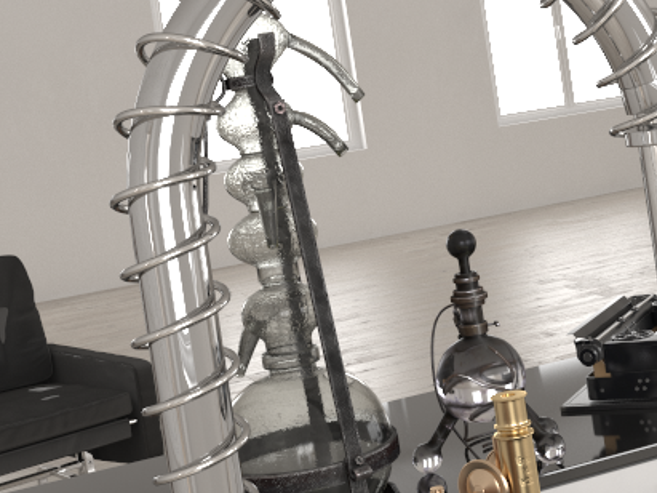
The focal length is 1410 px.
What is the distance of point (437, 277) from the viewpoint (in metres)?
9.94

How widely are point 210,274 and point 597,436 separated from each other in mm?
1611

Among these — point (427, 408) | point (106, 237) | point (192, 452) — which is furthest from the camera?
point (106, 237)

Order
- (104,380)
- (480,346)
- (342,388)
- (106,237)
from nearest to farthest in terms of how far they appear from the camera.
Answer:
(342,388) → (480,346) → (104,380) → (106,237)

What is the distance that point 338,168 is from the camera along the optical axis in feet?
42.6

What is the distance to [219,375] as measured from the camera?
385 mm

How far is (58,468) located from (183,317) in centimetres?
498

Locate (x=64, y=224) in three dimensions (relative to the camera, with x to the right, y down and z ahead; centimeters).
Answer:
(-224, -20, 1230)

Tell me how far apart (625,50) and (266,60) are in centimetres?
123

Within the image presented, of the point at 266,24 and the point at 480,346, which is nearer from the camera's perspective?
the point at 266,24

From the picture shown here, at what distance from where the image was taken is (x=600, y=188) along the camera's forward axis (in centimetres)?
1379

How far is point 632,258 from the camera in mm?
9369

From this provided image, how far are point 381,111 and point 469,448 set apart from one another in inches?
445

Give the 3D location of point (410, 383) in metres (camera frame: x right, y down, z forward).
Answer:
(0.38, 0.63, 6.67)

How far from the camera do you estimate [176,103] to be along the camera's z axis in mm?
375

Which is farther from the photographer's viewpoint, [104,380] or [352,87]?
[104,380]

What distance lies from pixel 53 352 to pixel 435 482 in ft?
12.6

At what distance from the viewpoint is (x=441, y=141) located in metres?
13.3

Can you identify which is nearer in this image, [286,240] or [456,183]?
[286,240]

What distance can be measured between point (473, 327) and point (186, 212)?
1.49 m

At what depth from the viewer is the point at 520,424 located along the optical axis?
3.17 ft

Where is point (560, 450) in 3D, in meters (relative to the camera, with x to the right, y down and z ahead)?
(0.30, 0.26, 1.82)

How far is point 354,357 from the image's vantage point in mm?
7524
